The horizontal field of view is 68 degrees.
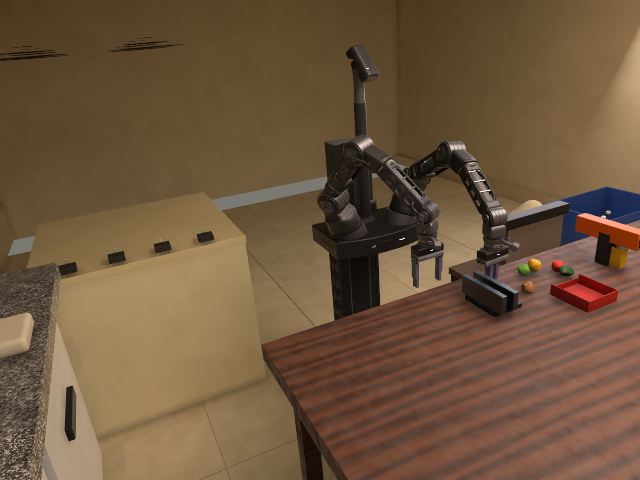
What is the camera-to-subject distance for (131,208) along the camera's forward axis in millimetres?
2880

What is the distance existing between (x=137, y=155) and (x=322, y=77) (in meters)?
2.438

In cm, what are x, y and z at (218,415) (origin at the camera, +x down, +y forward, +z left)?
(87.9, 239.1, 50.8)

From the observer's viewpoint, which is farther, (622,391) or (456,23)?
(456,23)

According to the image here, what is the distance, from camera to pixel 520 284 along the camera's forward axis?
1754 mm

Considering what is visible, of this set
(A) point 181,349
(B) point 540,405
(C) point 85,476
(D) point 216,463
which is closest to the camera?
(B) point 540,405

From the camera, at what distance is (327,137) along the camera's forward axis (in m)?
6.296

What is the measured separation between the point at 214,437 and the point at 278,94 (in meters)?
4.490

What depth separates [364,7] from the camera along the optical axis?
5953mm

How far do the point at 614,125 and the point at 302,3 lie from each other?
362.9 cm

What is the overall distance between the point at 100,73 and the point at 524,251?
4.579 metres

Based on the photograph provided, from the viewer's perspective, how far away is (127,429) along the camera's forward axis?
2.353m

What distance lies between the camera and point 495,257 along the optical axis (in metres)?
1.675

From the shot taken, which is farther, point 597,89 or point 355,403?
point 597,89

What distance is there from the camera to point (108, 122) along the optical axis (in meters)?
5.140

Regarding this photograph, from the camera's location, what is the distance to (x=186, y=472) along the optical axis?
2.082m

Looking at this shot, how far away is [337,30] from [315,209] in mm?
2368

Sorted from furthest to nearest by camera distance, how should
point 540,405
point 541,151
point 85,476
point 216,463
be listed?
point 541,151 → point 216,463 → point 85,476 → point 540,405

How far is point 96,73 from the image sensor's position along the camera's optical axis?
194.88 inches

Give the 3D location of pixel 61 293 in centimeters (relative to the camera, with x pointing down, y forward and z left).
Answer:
(22.7, 203.0, 109.9)

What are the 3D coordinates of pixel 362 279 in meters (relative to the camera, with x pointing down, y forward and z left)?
(0.199, 2.403, -0.214)

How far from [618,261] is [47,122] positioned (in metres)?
5.166

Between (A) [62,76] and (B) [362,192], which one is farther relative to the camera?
(A) [62,76]
